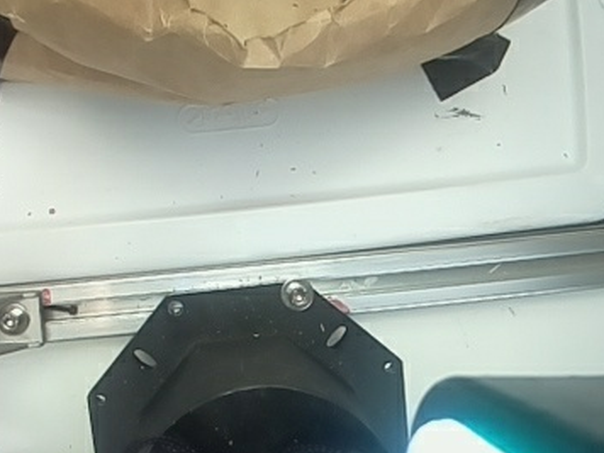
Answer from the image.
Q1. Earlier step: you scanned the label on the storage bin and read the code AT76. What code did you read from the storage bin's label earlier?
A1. The code I read from the storage bin's label was AT76.

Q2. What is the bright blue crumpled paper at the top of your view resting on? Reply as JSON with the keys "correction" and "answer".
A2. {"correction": "The crumpled paper is brown, not bright blue.", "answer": "It is resting on a white surface."}

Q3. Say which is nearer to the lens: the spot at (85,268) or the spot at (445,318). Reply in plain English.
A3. The spot at (85,268), by the look of it.

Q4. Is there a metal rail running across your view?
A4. Yes, a silvery metal rail runs across the view.

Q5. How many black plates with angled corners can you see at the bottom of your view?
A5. Just one.

